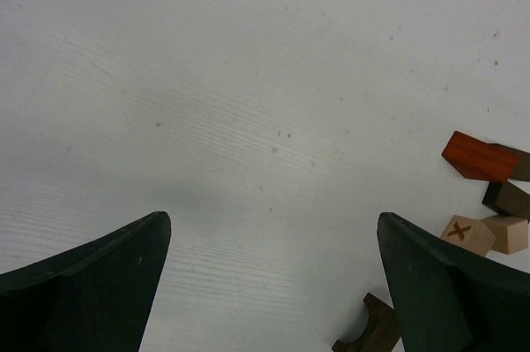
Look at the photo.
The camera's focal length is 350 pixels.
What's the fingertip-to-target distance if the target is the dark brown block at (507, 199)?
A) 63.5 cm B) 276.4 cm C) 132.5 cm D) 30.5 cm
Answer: D
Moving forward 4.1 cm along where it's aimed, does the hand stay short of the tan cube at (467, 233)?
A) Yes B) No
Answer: A
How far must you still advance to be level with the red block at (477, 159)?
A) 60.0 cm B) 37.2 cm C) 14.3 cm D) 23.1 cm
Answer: C
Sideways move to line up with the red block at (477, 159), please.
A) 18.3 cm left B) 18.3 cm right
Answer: B
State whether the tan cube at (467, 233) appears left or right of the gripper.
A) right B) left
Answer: A
